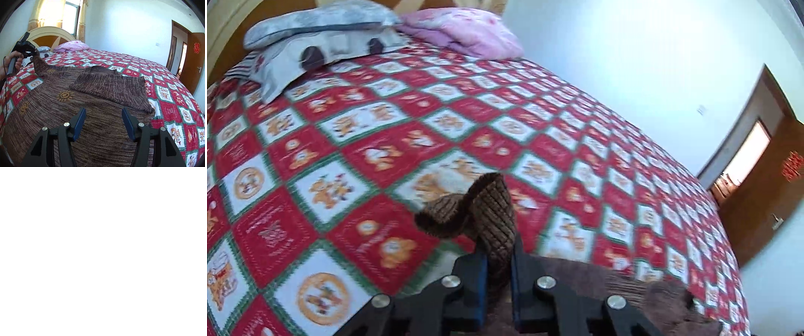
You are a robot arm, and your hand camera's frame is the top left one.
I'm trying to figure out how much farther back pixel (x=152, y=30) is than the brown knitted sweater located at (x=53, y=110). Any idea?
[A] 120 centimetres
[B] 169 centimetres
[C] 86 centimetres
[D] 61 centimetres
[A]
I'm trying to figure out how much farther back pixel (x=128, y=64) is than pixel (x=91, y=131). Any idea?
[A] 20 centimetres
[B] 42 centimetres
[B]
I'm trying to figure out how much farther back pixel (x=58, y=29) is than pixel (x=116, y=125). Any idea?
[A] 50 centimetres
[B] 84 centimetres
[B]
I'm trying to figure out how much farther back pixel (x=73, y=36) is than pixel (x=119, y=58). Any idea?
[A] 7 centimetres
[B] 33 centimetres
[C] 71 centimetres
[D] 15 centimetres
[C]
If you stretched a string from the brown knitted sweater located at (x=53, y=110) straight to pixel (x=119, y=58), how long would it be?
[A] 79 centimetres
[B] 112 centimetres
[A]
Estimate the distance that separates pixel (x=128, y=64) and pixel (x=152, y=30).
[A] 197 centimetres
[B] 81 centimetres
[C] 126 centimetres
[A]
